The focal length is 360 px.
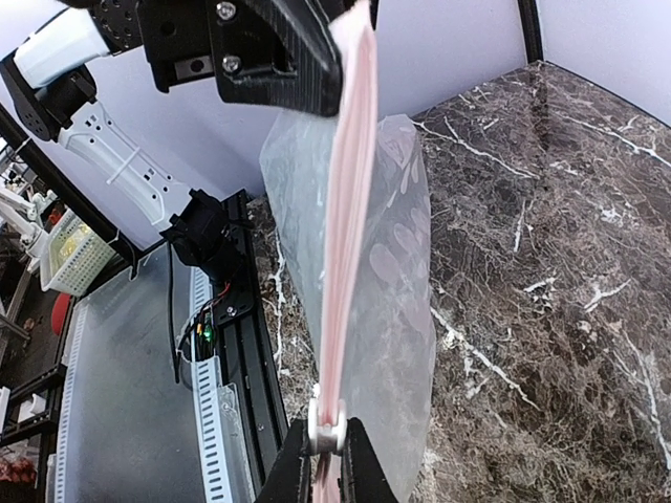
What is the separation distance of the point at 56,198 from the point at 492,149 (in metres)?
1.199

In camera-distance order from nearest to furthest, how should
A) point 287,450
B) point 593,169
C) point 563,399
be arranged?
point 287,450, point 563,399, point 593,169

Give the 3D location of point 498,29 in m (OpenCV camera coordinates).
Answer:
(0.362, -0.466, 0.594)

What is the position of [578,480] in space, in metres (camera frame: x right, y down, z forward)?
(0.218, 0.197, 0.213)

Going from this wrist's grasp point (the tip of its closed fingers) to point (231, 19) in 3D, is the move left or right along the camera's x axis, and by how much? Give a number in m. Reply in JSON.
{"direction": "left", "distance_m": 0.033}

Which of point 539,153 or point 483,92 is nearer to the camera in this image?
point 539,153

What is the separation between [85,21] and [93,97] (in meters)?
0.179

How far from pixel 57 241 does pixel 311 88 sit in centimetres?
113.1

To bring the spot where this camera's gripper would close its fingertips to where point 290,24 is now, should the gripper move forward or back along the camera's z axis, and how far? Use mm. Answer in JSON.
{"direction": "back", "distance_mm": 17}

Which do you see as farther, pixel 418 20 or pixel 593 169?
pixel 418 20

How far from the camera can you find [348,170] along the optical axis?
75 mm

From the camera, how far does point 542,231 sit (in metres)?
0.381

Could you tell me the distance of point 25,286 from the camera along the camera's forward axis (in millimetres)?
2800

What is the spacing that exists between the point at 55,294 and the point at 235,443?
3.272 meters

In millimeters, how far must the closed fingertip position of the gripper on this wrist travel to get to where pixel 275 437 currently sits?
313

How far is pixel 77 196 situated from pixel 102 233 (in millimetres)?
99

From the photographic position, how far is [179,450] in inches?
15.39

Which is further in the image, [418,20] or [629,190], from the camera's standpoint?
[418,20]

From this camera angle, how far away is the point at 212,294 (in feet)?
1.775

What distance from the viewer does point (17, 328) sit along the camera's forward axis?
2.366 meters

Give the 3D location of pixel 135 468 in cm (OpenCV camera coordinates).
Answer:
(-26.7, 30.4, 39.3)

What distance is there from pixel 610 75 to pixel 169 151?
84.9 cm

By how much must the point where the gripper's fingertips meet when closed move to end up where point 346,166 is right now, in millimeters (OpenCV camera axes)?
(4, -70, -18)

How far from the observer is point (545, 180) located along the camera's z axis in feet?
1.383

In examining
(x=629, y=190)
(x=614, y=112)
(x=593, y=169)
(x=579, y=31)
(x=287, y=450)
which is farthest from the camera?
(x=579, y=31)

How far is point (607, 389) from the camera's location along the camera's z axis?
0.247 metres

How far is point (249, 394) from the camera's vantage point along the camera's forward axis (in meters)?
0.417
